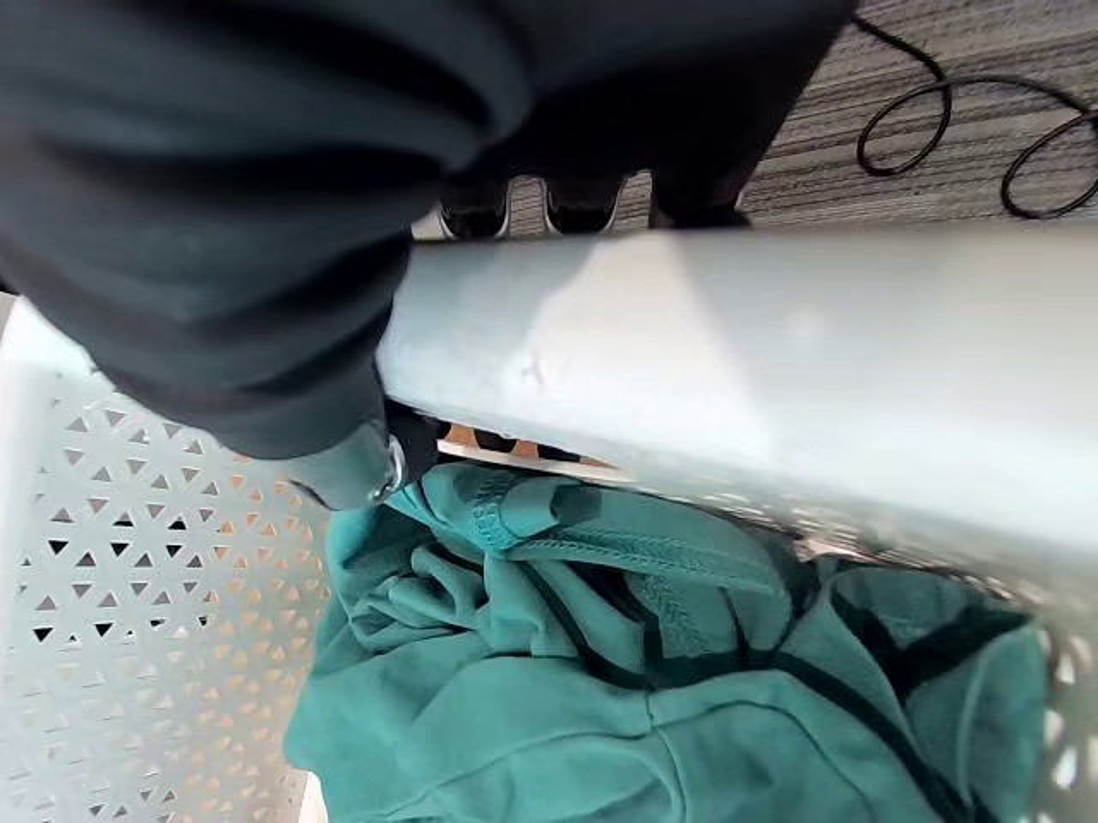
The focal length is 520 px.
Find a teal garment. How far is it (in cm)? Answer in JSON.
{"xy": [546, 650], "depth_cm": 13.5}
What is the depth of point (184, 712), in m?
0.205
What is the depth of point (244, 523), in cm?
20.8
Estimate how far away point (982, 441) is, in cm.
4.5
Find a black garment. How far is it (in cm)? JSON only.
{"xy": [218, 163], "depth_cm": 3.9}
